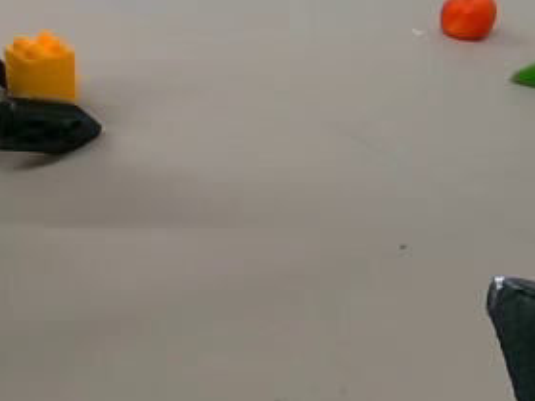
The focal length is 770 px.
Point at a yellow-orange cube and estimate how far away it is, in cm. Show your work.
Position in the image: (41, 66)
Edges: (7, 70), (74, 65)
Span in the image = sqrt((74 - 7)^2 + (70 - 65)^2) = 67 px
Actual span: about 3.6 cm
Distance from the camera = focal length * actual span / span in the image = 770 * 3.6 / 67 = 41.4 cm
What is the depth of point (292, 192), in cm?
37.4
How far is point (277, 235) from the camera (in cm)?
34.2
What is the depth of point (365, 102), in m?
0.469
